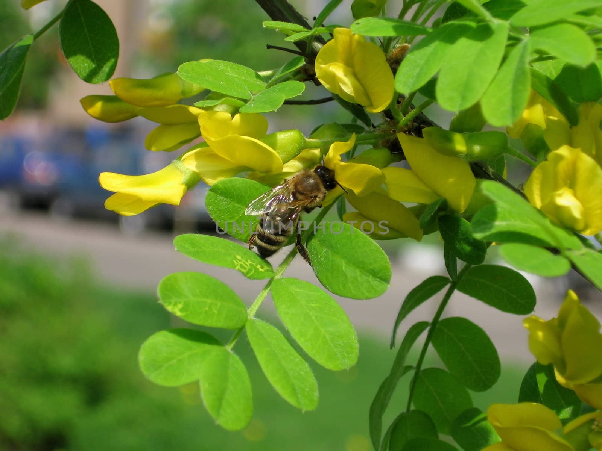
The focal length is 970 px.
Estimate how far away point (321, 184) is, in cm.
13.7
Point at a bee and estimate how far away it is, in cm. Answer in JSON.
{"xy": [289, 209], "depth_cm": 14.5}
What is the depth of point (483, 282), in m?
0.140
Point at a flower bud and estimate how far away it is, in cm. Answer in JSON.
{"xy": [153, 90], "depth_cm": 13.2}
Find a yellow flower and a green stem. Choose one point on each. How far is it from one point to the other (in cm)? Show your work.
Yellow flower: pixel (146, 189), depth: about 12.5 cm
Green stem: pixel (277, 275), depth: about 12.6 cm
Gap in the image plane: about 2.0 cm
Depth gap = 12.6 - 12.5 = 0.1 cm
Distance = sqrt(gap in the image plane^2 + depth gap^2) = sqrt(2.0^2 + 0.1^2) = 2.0 cm
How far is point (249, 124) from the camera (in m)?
0.124
